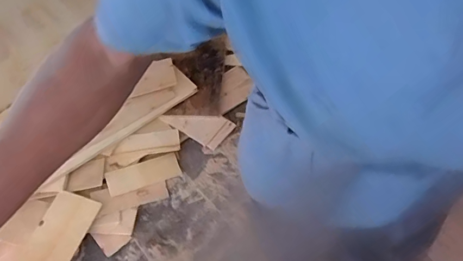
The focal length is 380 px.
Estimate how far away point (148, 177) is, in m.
1.496
